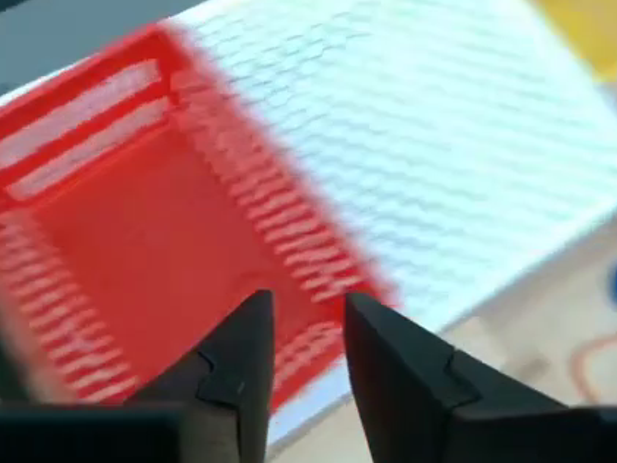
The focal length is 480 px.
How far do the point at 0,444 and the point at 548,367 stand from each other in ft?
1.360

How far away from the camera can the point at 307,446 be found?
339 mm

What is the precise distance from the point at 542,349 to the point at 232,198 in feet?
0.957

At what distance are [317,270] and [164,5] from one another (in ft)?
4.752

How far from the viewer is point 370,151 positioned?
0.254m

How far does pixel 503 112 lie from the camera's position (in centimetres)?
27.1

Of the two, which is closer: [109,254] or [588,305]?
[109,254]

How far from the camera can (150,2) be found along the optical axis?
4.573ft

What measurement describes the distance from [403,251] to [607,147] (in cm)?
13.4

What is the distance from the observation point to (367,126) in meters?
0.257

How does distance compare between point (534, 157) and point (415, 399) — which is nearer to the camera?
point (415, 399)

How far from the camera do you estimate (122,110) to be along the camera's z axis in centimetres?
21.0

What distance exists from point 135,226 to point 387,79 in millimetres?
157

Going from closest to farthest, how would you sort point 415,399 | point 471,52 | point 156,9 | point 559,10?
point 415,399 → point 471,52 → point 559,10 → point 156,9

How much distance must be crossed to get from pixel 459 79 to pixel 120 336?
22.5 centimetres

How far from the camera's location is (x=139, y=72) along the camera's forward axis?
201mm

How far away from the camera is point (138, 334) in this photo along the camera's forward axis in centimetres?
21.2

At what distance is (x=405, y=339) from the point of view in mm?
80

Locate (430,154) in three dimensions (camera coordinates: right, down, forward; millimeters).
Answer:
(64, -41, 258)

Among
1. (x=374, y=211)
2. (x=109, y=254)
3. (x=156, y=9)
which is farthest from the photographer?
(x=156, y=9)

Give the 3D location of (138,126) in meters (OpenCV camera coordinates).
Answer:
(-0.081, -0.050, 0.220)

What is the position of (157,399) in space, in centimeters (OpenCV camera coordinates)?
(-2.0, 2.2, 6.0)

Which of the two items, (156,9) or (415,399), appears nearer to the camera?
(415,399)
